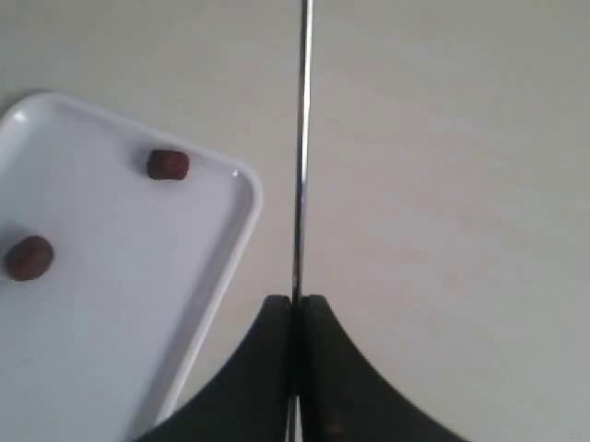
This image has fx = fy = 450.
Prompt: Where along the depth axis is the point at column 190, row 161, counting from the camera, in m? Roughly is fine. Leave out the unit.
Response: 0.31

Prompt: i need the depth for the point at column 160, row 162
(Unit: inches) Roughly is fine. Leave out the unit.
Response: 12

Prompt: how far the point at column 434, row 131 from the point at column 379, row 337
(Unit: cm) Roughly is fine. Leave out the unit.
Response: 15

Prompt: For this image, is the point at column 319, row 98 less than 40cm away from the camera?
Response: Yes.

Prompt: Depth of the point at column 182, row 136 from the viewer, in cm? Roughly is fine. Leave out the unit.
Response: 32

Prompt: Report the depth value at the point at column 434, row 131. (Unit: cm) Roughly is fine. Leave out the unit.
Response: 32

